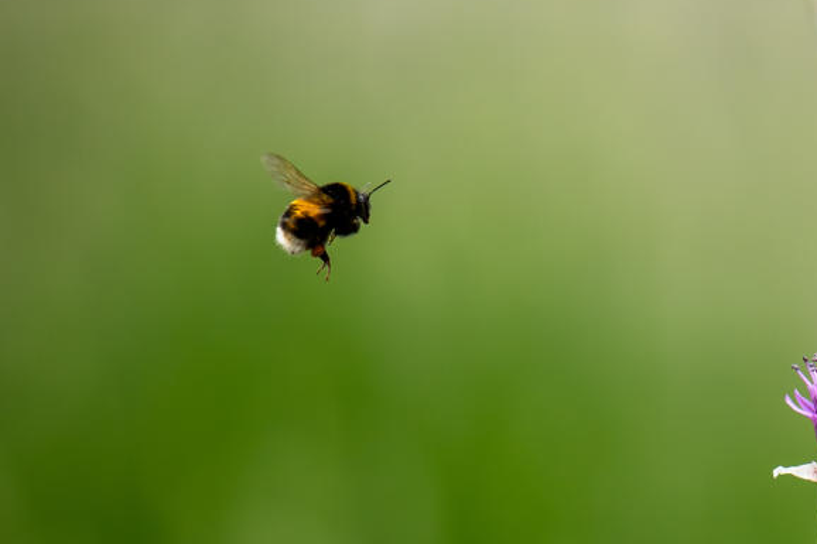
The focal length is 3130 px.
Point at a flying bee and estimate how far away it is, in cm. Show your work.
Position in the image: (318, 211)
Opposite edges: (263, 160), (355, 232)
Size in pixels = √((355 − 263)² + (232 − 160)²) = 117 px
Actual size ≈ 2.0 cm
Depth = focal length × actual size / size in pixels = 3130 × 2.0 / 117 = 53.5 cm
